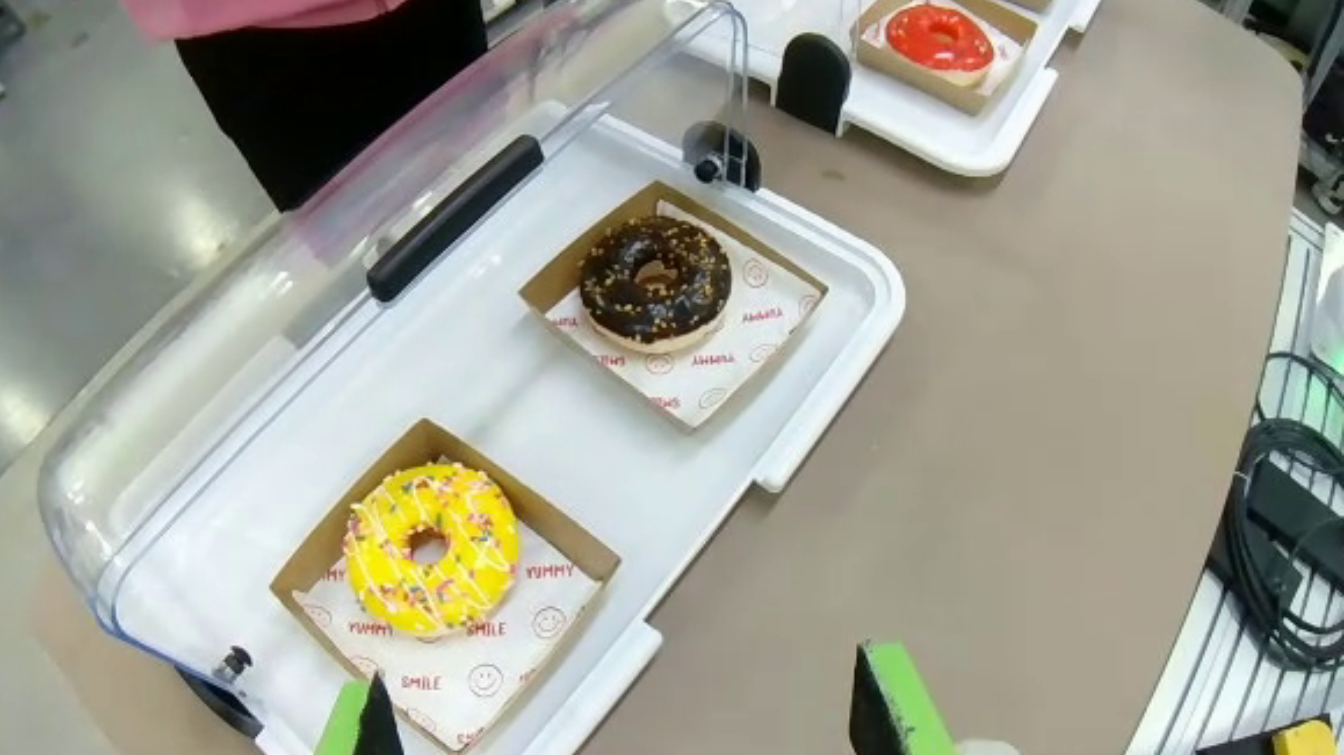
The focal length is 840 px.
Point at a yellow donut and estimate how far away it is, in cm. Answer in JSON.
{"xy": [453, 502], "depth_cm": 43.4}
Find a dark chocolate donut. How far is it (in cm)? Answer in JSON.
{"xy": [660, 307], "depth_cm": 48.6}
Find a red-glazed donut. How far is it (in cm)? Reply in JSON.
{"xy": [943, 40], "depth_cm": 60.2}
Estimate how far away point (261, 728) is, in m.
0.39
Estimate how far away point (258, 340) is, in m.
0.32
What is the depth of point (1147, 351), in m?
0.50
